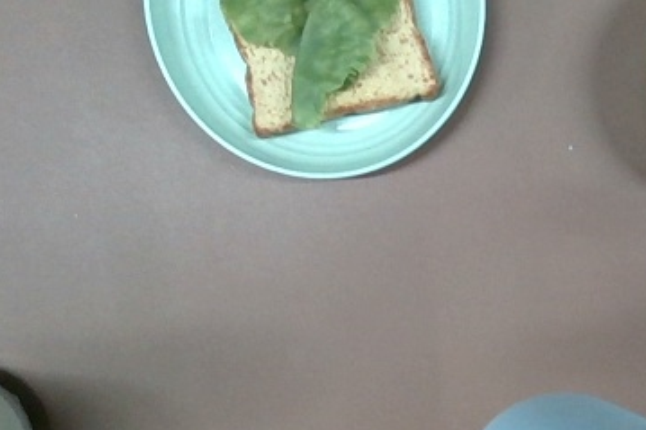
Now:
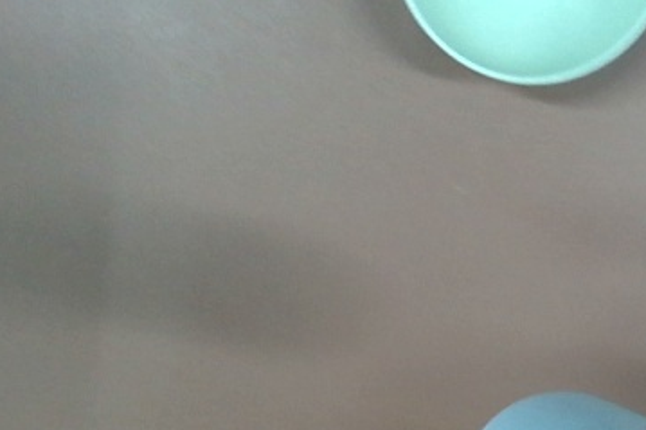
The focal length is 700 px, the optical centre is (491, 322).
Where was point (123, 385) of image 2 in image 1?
out of view
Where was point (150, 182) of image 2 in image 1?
[466, 342]
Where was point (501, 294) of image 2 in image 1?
out of view
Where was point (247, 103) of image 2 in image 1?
[534, 256]
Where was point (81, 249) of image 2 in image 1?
[418, 411]
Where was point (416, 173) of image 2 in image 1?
out of view
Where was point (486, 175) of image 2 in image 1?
out of view
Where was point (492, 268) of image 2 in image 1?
out of view
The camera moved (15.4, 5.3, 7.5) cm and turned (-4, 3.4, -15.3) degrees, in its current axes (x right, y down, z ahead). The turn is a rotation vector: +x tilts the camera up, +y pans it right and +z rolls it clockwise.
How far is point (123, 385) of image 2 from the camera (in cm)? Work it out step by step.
Same point in image 1: out of view, so can't triangulate
Depth by eye ≈ 43.7 cm
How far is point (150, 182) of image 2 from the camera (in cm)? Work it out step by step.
Same point in image 1: (466, 342)
Lens distortion: small
Corrected for the turn = (466, 342) rotated by (4, -3.4, 15.3) degrees = (427, 281)
Parallax in x = 427 − 150 = 277 px
Pixels from centre = 427 − 491 = -64 px
Depth = (focal length × move right − pixels from centre × move ahead) ÷ parallax = (700 × 15.4 − (-64) × 7.5) ÷ 277 = (10780 − (-480)) ÷ 277 = 11260 ÷ 277 = 40.6 cm
